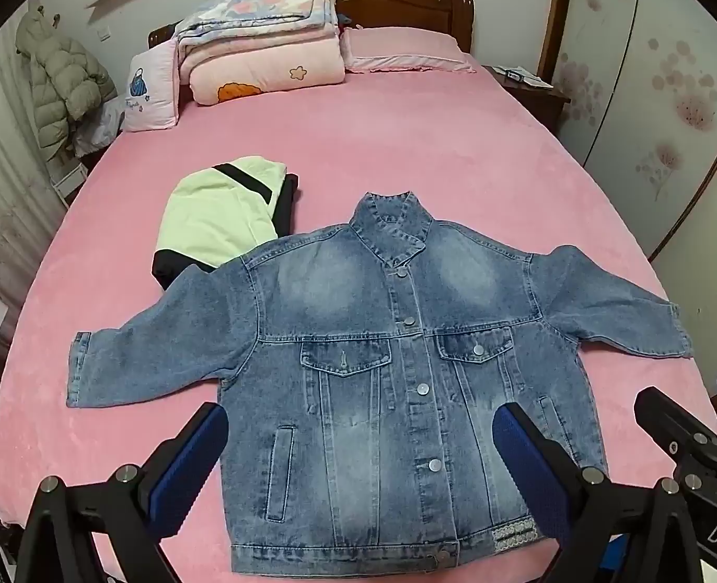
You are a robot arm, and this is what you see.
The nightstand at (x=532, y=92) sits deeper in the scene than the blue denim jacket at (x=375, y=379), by 87.9cm.
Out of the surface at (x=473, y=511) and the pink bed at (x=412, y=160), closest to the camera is the surface at (x=473, y=511).
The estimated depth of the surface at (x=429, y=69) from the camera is 122.3cm.
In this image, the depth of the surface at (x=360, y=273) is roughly 54.4cm.
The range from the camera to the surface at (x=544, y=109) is 141.5cm.
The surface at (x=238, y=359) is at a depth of 43.9cm.
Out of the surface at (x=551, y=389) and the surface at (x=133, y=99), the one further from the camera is the surface at (x=133, y=99).
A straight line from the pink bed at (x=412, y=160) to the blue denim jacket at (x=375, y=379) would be 56.9cm long.
